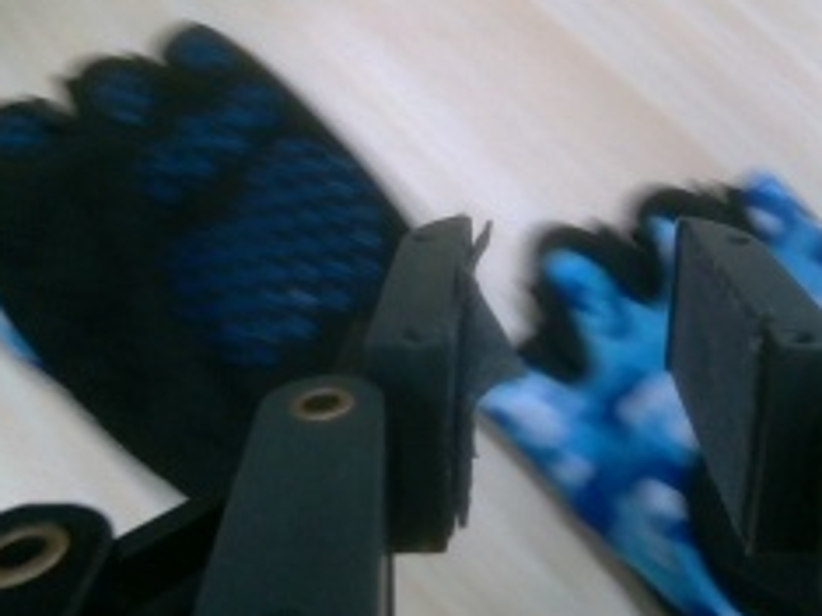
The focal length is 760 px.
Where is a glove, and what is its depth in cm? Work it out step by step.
Location: (173, 229)
Endpoints: (46, 371), (283, 86)
Size in the image = √((283 − 46)² + (371 − 86)²) = 371 px
Actual size ≈ 8.3 cm
Depth = focal length × actual size ÷ size in the image = 760 × 8.3 ÷ 371 = 17.0 cm
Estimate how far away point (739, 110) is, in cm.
20.1
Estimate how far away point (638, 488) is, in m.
0.152
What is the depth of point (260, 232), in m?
0.170
